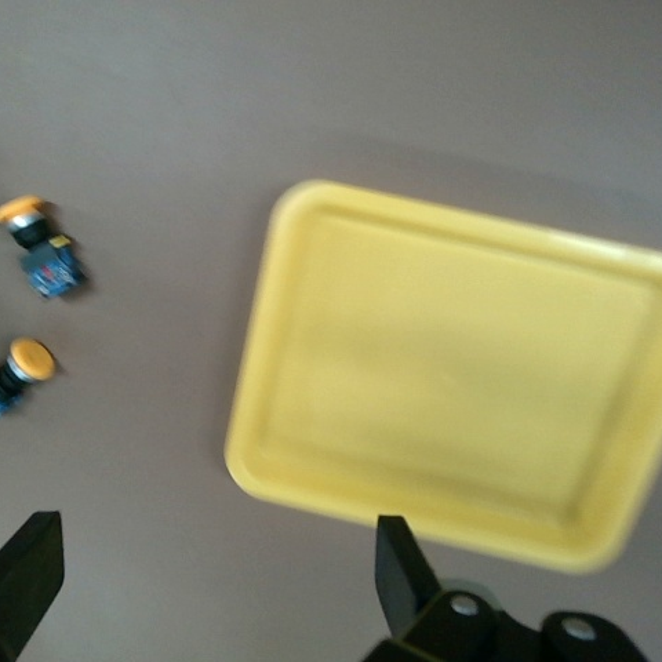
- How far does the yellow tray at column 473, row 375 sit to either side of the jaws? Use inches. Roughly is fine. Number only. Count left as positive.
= -7
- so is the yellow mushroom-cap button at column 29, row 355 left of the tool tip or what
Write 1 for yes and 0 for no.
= 1
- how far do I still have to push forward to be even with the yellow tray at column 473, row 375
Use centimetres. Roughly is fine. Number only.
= 28
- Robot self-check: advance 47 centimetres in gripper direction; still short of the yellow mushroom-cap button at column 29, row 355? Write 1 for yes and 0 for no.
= 0
